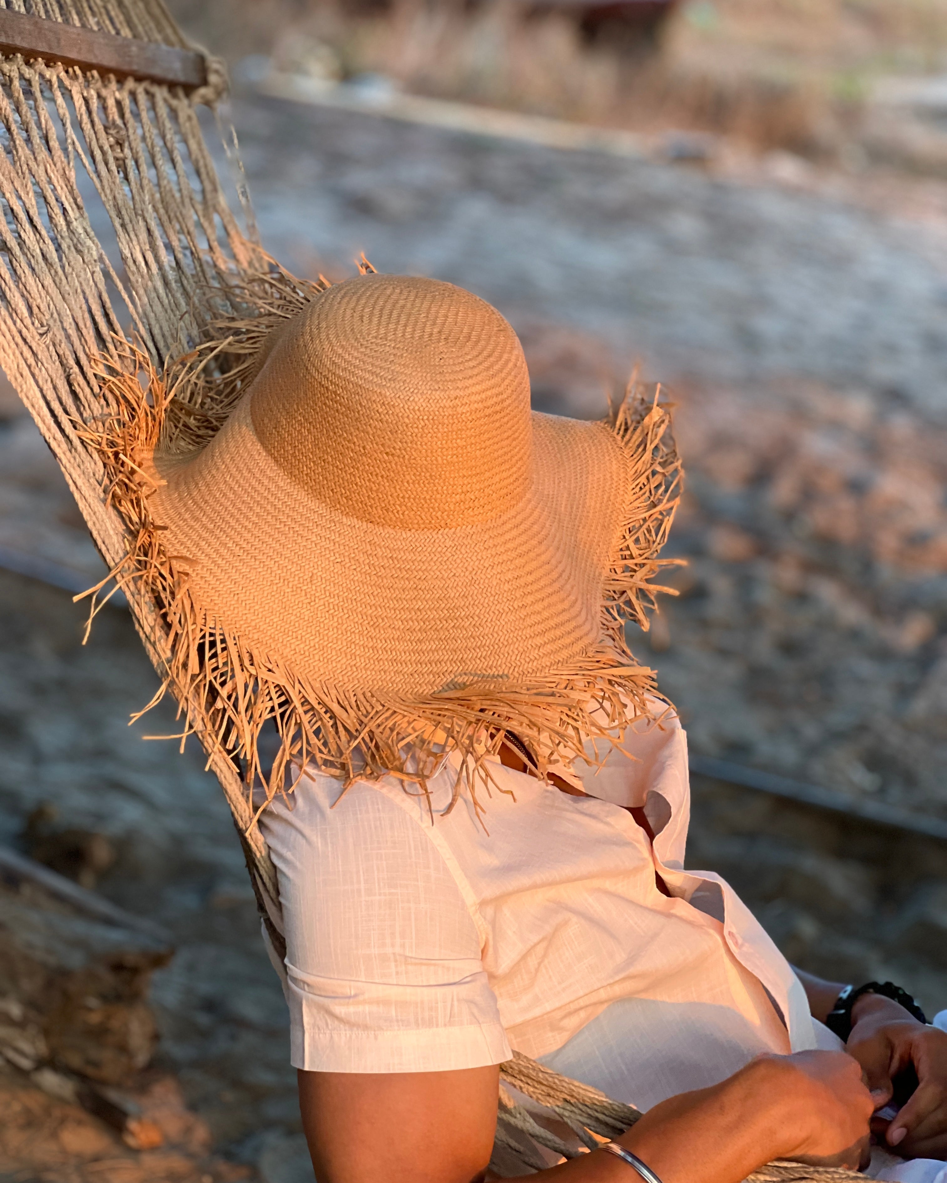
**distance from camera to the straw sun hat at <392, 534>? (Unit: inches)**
50.7 inches

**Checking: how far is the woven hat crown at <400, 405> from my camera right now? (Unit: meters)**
1.250 meters

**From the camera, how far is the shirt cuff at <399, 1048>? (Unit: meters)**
1.171 meters

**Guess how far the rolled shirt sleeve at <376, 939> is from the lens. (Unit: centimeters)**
118.1 centimeters

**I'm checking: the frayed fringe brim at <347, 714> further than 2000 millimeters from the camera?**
No

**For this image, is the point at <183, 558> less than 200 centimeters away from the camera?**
Yes

